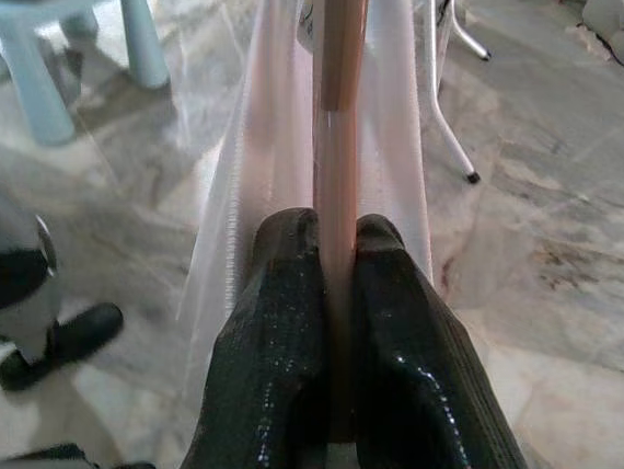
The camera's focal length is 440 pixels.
depth at the spot at pixel <517, 250> (inches): 42.9
the spot at pixel <438, 316> ↔ the spot at pixel <227, 76> distance (inches): 48.1
measured depth of the spot at pixel <457, 181> (inches): 45.7
measured depth of the spot at pixel <438, 316> (inches): 2.4
farther one between the spot at pixel <227, 76> and the spot at pixel <32, 439>: spot at pixel <227, 76>
camera-to-spot at pixel <37, 184> distance (inches): 36.6
camera range to the spot at pixel <582, 322> (inches): 40.4
